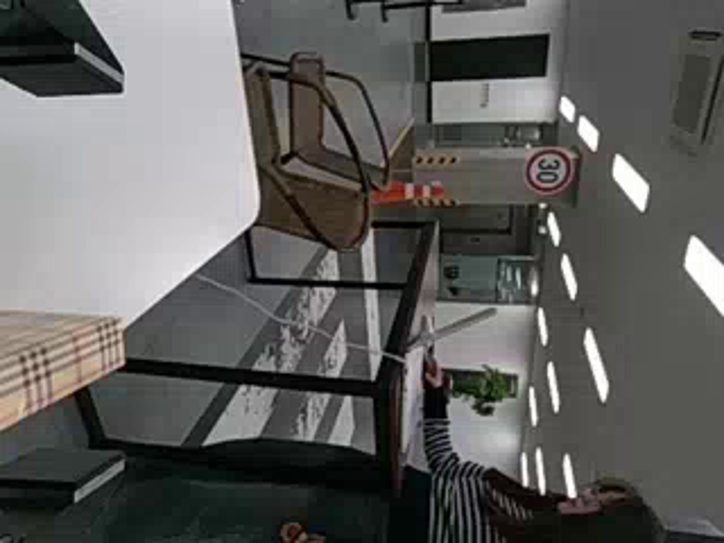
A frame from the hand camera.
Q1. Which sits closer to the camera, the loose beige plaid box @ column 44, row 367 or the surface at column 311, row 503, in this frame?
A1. The loose beige plaid box @ column 44, row 367

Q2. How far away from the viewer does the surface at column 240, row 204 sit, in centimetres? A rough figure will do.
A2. 67 centimetres

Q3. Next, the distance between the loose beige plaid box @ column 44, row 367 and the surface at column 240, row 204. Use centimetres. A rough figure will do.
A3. 45 centimetres

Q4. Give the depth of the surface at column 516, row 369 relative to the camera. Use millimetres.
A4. 9323 millimetres

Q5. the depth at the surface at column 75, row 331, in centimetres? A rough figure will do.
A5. 27 centimetres

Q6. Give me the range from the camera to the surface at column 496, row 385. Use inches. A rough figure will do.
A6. 365 inches

